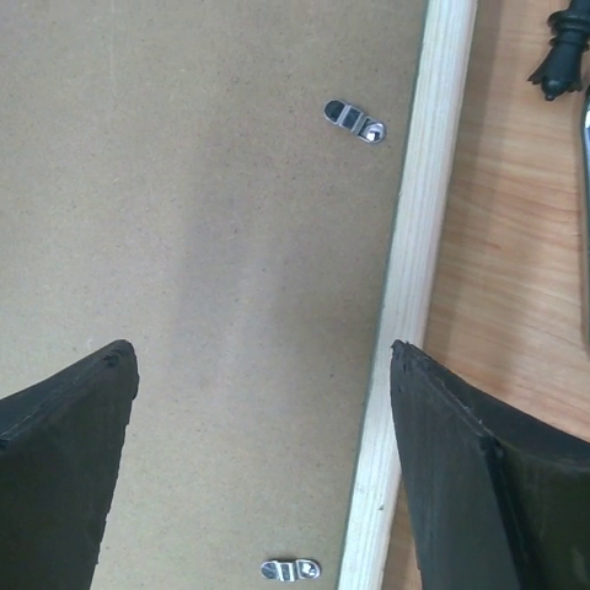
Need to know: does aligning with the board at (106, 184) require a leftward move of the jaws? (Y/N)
Y

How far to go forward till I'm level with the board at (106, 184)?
about 10.1 centimetres

